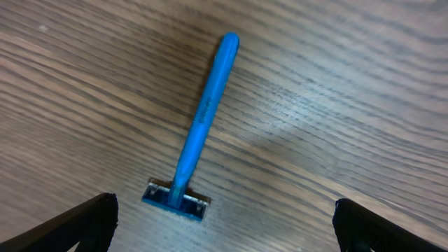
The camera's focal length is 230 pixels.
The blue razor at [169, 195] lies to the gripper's left.
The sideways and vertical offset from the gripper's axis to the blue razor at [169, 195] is 33 mm left and 26 mm down.
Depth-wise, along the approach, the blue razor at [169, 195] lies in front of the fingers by 35 mm.
